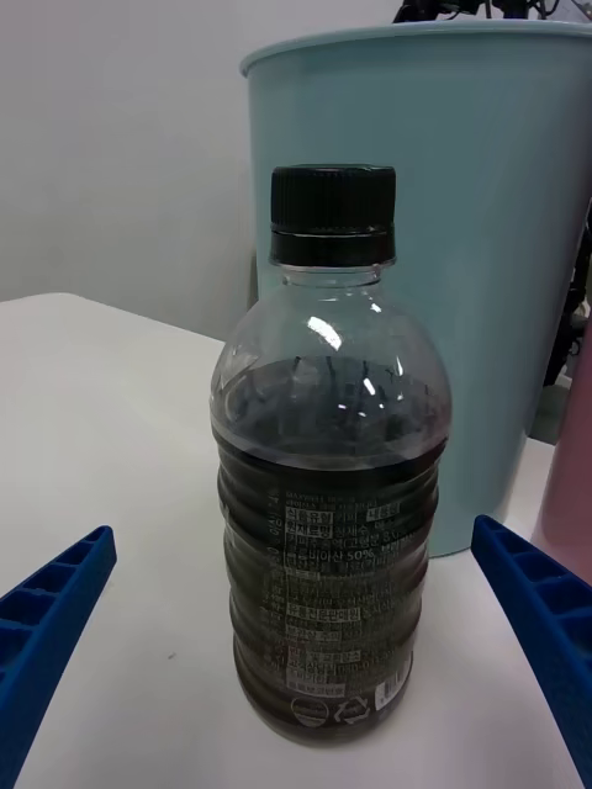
Give the position of the bottle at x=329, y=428 in the camera frame (x right, y down, z forward), in centimeters.
(0.9, 0.7, 11.1)
